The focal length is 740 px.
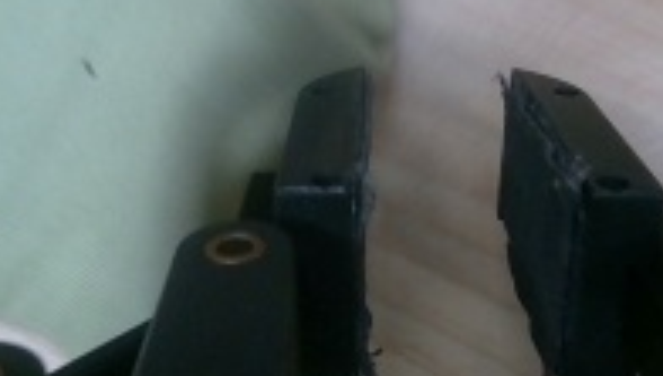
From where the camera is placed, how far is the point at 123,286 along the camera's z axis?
0.122 meters

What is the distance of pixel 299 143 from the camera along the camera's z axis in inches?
3.24

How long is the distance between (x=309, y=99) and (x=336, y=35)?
3.4cm

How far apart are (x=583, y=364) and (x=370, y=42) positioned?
65mm

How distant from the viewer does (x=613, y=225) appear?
0.072m

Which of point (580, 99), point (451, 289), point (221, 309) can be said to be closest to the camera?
point (221, 309)

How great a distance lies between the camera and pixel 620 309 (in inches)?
2.99

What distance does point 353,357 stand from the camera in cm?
8.0

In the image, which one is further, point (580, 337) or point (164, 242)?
point (164, 242)

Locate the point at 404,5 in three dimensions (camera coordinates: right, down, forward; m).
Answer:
(0.013, -0.031, 0.123)

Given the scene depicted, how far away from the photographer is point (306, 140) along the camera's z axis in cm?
8.3

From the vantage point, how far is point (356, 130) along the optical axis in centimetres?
8.4

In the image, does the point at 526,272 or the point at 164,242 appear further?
the point at 164,242

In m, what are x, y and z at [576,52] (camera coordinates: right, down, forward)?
(0.041, -0.023, 0.120)

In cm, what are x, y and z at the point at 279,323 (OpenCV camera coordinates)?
(-0.4, 1.1, 6.3)

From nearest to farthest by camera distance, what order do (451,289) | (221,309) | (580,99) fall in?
1. (221,309)
2. (580,99)
3. (451,289)

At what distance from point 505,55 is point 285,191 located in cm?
6.2

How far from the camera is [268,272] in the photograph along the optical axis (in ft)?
0.228

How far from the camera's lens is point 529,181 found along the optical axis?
86 mm

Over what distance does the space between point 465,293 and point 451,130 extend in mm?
26

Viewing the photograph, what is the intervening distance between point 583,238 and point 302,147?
31 millimetres

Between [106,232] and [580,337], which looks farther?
[106,232]
